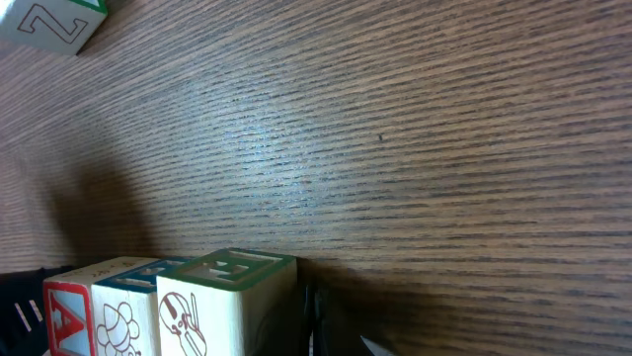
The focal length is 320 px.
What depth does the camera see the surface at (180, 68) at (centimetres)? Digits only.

12

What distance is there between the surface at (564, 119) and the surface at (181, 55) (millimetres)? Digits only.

120

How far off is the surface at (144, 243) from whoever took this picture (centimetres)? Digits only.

14

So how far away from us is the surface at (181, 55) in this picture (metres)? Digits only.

0.12

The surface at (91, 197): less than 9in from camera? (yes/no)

Yes.

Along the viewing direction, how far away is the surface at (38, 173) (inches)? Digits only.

7

